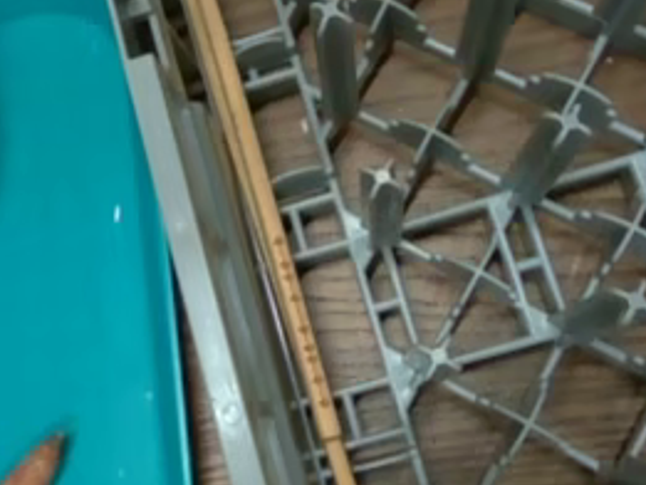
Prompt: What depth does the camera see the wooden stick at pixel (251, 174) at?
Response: 297 millimeters.

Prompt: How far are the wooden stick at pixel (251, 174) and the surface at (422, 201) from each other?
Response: 68 millimeters.

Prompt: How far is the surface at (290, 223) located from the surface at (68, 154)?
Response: 100 millimeters.

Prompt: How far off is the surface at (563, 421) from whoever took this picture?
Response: 298 millimeters.

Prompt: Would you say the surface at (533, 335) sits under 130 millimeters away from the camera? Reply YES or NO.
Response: NO.

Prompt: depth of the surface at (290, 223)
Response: 311 millimeters.

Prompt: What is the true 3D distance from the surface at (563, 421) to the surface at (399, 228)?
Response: 93 millimeters.

